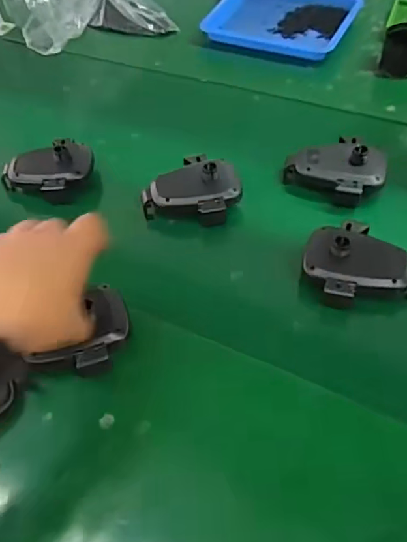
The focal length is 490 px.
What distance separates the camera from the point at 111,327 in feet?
1.455

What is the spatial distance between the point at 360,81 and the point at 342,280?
0.370m

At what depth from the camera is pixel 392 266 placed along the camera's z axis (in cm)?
47.7

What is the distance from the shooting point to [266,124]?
2.194 ft

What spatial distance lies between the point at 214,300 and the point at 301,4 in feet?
1.781

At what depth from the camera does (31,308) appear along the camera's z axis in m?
0.305

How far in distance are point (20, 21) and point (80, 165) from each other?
0.419 metres

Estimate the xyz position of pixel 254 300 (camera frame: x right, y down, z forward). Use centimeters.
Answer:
(6.6, 3.8, 64.0)

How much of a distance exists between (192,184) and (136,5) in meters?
0.451

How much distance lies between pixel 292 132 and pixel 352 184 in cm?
14.5

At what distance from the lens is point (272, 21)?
822 millimetres

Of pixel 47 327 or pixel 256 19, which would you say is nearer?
pixel 47 327

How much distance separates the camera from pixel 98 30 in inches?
33.70

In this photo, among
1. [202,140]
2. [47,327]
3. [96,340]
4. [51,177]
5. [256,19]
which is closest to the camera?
[47,327]

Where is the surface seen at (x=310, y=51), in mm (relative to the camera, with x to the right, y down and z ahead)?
(159, -328, 746)

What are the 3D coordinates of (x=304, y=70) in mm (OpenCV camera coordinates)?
(147, -294, 731)

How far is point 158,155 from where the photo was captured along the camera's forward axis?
66.0 cm

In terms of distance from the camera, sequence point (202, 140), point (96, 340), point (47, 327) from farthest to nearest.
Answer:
point (202, 140) → point (96, 340) → point (47, 327)

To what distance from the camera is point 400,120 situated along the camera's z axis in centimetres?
64.8

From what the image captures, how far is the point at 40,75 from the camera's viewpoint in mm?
871

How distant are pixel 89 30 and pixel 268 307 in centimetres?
58.0

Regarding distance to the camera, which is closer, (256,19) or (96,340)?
(96,340)
